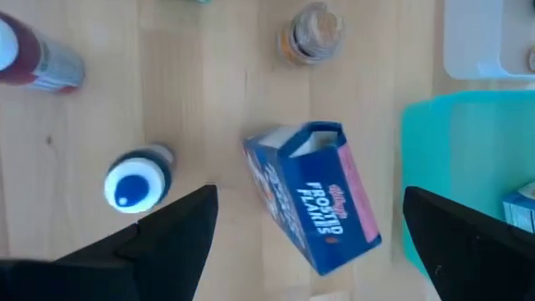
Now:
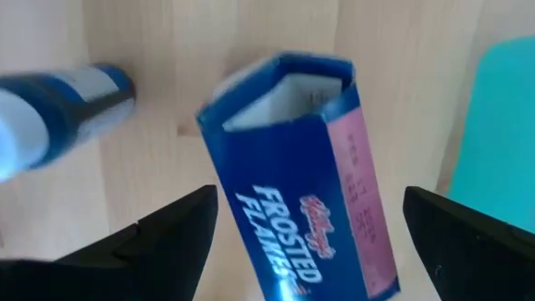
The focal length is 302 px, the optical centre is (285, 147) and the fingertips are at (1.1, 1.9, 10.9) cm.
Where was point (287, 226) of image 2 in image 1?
[324, 202]
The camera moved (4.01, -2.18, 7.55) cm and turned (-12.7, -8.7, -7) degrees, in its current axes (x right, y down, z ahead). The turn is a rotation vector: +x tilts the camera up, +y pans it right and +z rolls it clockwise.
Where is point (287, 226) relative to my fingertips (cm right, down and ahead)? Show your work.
Match in image 1: (324, 202)
Lens distortion: small
With the camera's turn undone = (324, 202) rotated by (12.7, 8.7, 7) degrees = (368, 142)
Disparity in y = 142 - 226 = -84 px
Pixels from centre = 142 - 147 = -5 px
Depth = (focal length * move down - pixels from centre * move ahead) / disparity = (302 * (-2.18) - (-5) * 7.55) / (-84) = (-658.36 - (-37.75)) / (-84) = -620.61 / (-84) = 7.4 cm
Right of the camera = (x - centre x) * depth / focal length = (287 - 285) * 7.4 / 302 = 0.0 cm
Down from the camera = (y - centre y) * depth / focal length = (226 - 147) * 7.4 / 302 = 1.9 cm
From the fingertips = (right, down, depth) - fingertips = (0.0, 1.9, 7.4) - (1.1, 1.9, 10.9) = (-1.1, 0.0, -3.5) cm
If I closed now, would that point be between the fingertips? maybe
